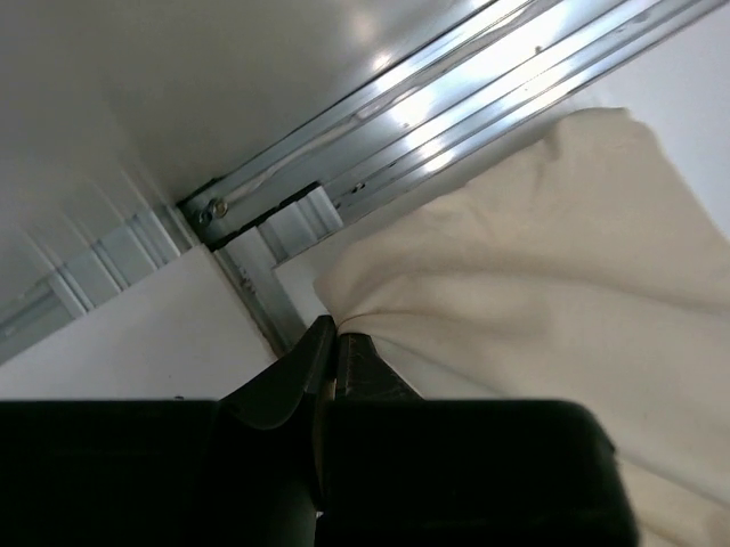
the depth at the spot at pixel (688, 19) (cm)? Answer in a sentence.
Seen from the camera, the spot at pixel (688, 19) lies at a depth of 21.0 cm.

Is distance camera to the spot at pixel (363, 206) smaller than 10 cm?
No

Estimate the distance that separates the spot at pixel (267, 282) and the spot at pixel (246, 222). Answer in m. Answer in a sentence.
The distance separating the spot at pixel (267, 282) and the spot at pixel (246, 222) is roughly 0.040 m.

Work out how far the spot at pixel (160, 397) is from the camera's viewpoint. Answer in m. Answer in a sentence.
Seen from the camera, the spot at pixel (160, 397) lies at a depth of 0.285 m.

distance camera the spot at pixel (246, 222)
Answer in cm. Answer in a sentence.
The spot at pixel (246, 222) has a depth from the camera of 28.5 cm.

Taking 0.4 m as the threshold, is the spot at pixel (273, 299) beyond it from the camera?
No

